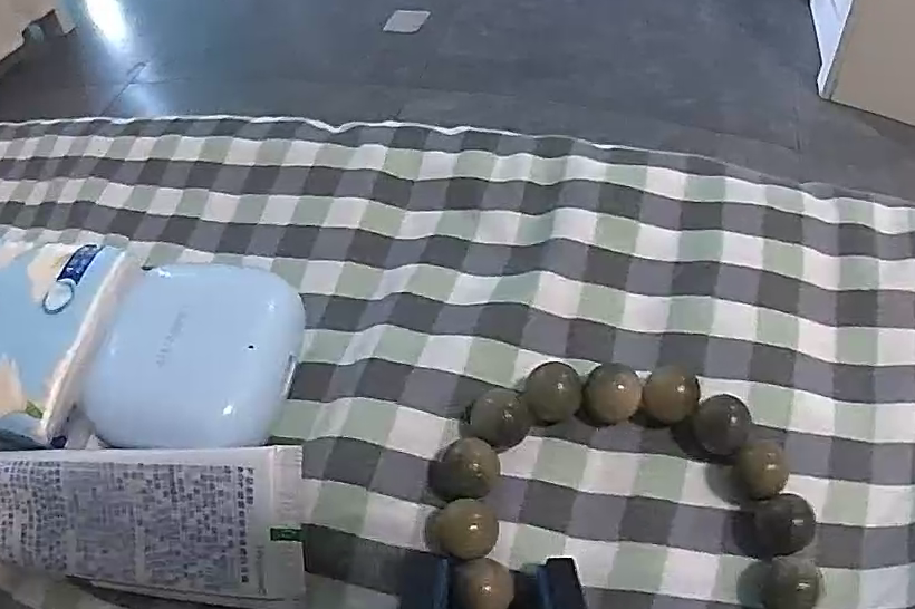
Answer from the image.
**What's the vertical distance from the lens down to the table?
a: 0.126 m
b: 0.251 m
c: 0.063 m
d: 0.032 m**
a

